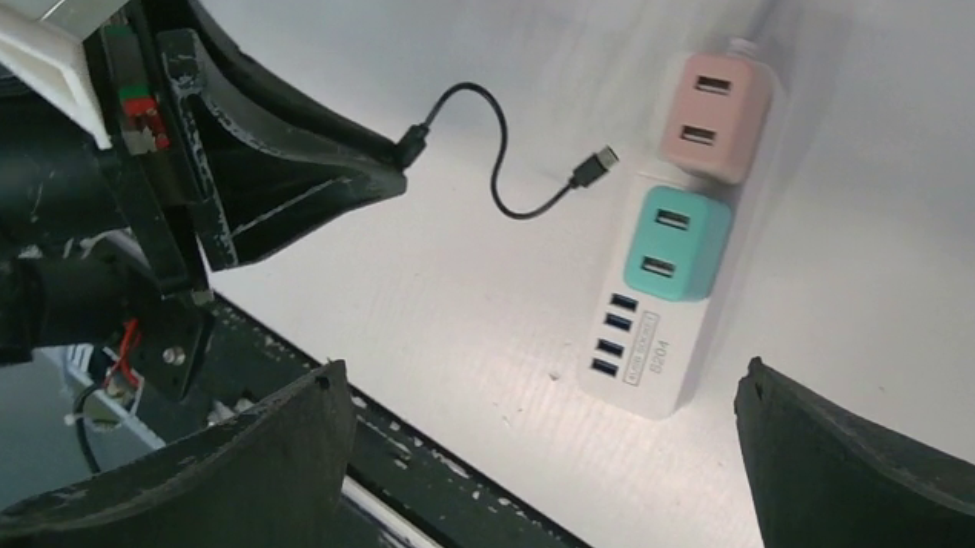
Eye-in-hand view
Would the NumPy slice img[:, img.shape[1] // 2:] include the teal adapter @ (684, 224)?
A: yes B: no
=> A
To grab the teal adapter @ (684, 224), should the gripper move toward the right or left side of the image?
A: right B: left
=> A
